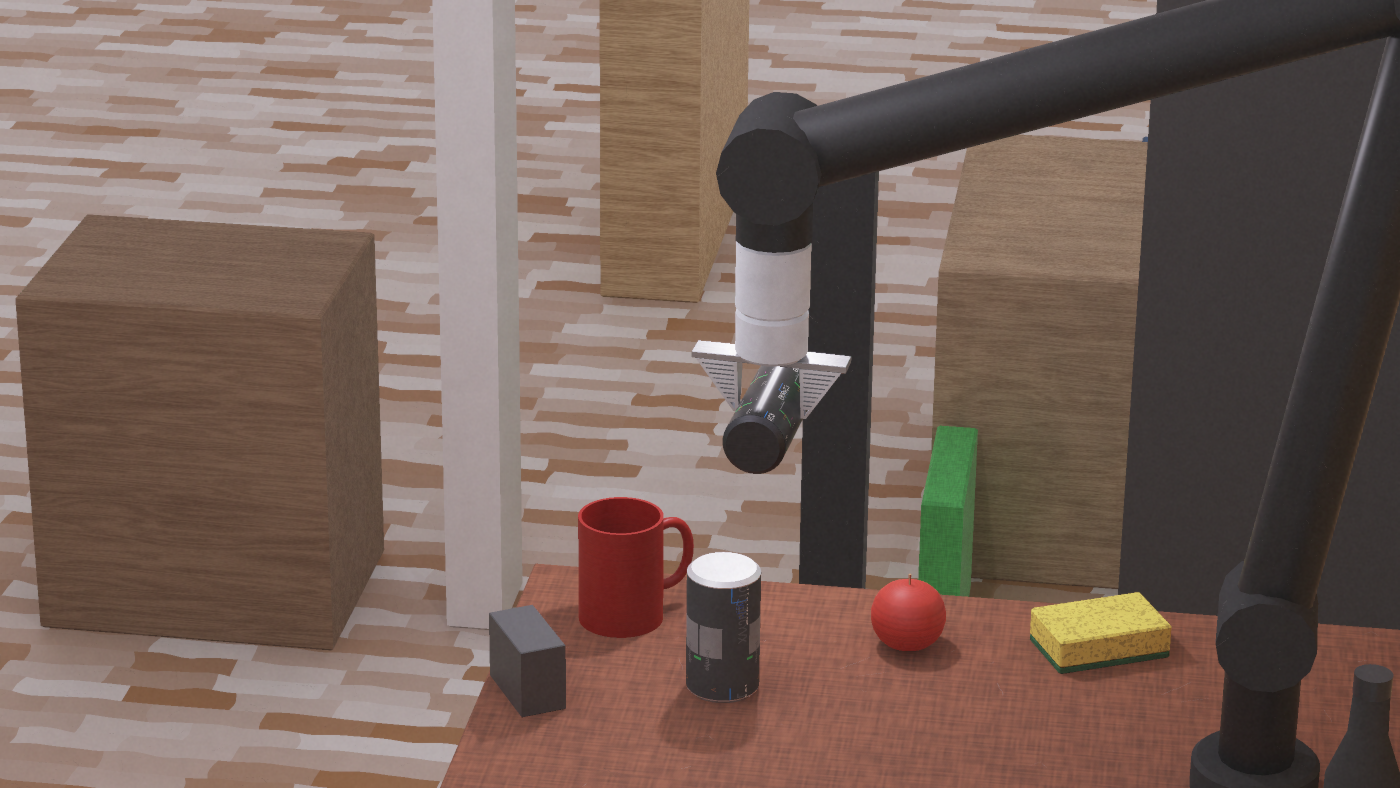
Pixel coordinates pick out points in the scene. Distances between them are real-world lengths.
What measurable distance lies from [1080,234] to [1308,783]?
1824 mm

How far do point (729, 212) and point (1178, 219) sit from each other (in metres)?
2.012

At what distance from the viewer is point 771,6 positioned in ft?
23.090

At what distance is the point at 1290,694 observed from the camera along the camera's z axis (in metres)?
2.930

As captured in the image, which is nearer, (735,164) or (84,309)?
(735,164)

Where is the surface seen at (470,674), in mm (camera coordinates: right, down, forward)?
(-295, 361, 4498)

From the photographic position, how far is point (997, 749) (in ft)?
10.035

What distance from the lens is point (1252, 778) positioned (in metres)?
2.949

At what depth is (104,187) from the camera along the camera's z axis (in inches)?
239.26

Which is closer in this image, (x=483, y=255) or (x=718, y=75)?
(x=483, y=255)

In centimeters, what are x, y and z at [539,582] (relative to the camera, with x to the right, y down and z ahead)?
(-15.3, 18.0, 334.0)

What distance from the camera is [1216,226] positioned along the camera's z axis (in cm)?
398.6

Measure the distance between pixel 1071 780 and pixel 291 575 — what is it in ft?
5.662

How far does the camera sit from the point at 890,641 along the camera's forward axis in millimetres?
3199

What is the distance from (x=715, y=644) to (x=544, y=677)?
0.154m

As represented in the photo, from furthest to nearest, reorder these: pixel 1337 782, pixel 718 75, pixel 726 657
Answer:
pixel 718 75 > pixel 726 657 > pixel 1337 782

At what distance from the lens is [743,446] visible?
2.872 meters
